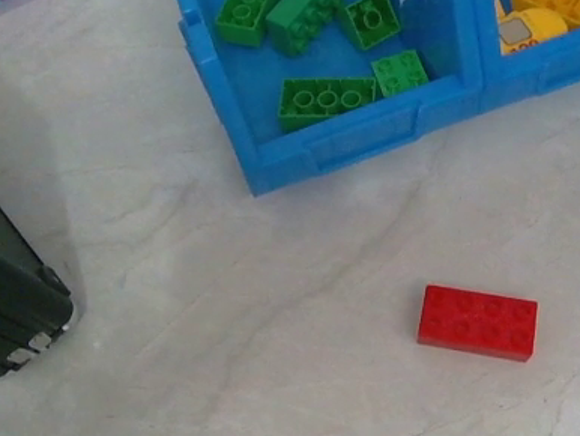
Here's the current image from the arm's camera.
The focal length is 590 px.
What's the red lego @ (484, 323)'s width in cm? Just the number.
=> 3.5
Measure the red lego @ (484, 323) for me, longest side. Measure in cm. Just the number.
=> 6.2
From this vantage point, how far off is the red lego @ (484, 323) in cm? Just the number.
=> 33.5
